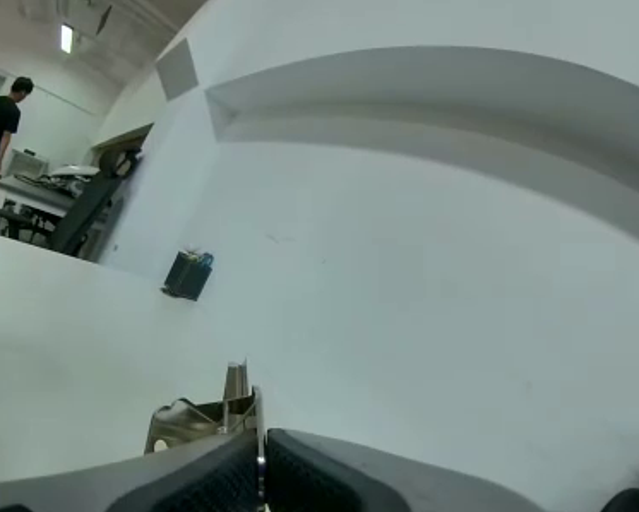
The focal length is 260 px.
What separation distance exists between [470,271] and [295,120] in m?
0.700

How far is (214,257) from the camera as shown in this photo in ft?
2.637

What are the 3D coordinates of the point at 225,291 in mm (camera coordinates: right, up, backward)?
(-278, -104, -728)

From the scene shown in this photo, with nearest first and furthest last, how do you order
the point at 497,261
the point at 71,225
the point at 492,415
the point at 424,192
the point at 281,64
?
the point at 492,415
the point at 497,261
the point at 424,192
the point at 281,64
the point at 71,225

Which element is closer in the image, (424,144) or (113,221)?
(424,144)

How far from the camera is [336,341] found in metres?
0.521

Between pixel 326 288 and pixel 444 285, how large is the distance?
0.791ft

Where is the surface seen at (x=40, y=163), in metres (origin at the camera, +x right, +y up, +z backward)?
(-5.418, 2.207, -3.348)

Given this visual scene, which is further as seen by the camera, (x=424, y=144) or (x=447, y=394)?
(x=424, y=144)

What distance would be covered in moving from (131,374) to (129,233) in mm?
825

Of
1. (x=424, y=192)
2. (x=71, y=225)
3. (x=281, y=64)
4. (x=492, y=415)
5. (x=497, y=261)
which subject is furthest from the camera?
(x=71, y=225)

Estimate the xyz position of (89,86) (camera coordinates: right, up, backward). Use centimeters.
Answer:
(-440.3, 379.0, -367.8)

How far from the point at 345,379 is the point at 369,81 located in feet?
2.332

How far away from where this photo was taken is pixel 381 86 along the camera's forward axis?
63.4cm

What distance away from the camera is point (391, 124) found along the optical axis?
654 millimetres

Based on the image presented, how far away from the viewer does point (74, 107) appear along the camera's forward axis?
357.3 cm

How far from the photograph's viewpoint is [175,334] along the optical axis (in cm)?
48.8

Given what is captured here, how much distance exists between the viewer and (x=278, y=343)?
1.906 ft

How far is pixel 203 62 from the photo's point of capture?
92.3cm

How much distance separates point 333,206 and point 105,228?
113.8cm

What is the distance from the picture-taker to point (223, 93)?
0.944 metres

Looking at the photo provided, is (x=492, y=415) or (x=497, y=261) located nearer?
(x=492, y=415)

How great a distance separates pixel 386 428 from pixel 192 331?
1.577 ft
